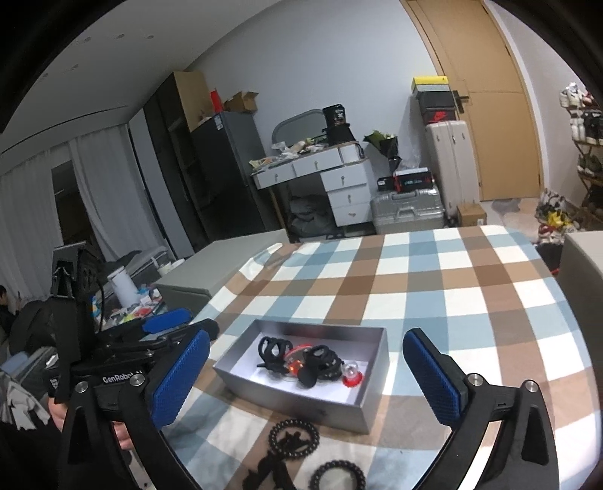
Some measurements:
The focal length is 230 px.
Q: For this image, is the camera closer to the surface at column 231, row 288 or not, when compared with the small red-based trinket at column 352, row 377? (yes/no)
A: no
Q: What's the depth of the surface at column 353, row 82 in this frame? Answer in a sentence.
A: It's about 1584 mm away.
Q: What depth does the camera see the grey open box at column 302, row 400 at? Tell me briefly.
A: Approximately 181 mm.
Q: Determine the distance from the checked table at column 433, row 283 to the small red-based trinket at column 352, row 377. Tell me briefly.
A: Around 219 mm.
Q: what depth is the checked table at column 433, row 283 at
Tell me briefly.
A: Roughly 351 mm from the viewpoint.
Q: the surface at column 263, row 149 or the surface at column 447, row 292 nearer to camera
Answer in a sentence.
A: The surface at column 447, row 292 is nearer the lens.
Q: Say the depth of the surface at column 163, row 373. Tell me briefly.
A: 67 mm from the camera.
